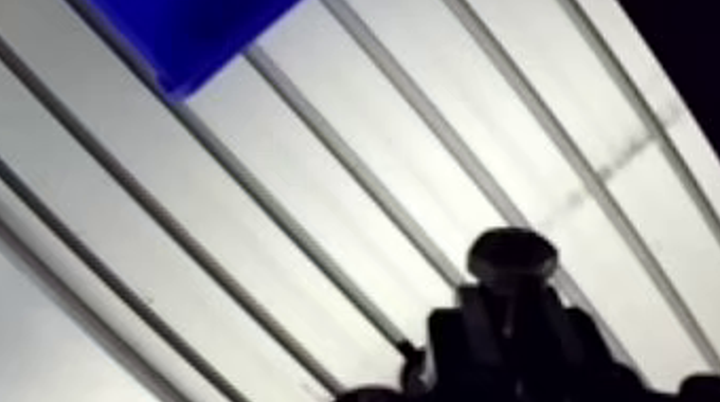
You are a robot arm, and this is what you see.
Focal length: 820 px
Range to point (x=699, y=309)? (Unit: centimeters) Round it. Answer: Point (x=699, y=309) sits about 50 centimeters away.
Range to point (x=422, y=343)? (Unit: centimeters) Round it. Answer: Point (x=422, y=343) sits about 49 centimeters away.
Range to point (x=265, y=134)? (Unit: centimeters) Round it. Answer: Point (x=265, y=134) sits about 44 centimeters away.
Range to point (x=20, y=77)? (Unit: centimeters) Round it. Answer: Point (x=20, y=77) sits about 42 centimeters away.
